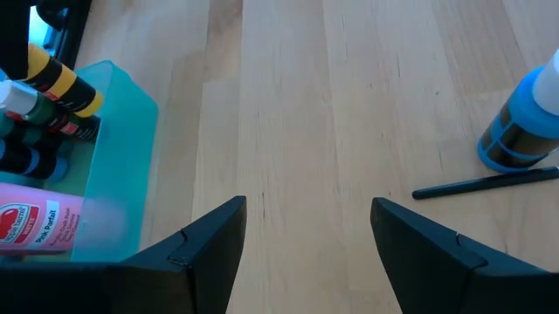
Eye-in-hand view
Seen from the wrist camera, is moving the blue paint bottle at [519, 139] toward the white cap at [18, 97] a move to the right or to the left?
Left.
i need to know: does the blue paint bottle at [519, 139] go farther from the camera or closer to the camera when it's moved to the white cap at [18, 97]?
Farther.
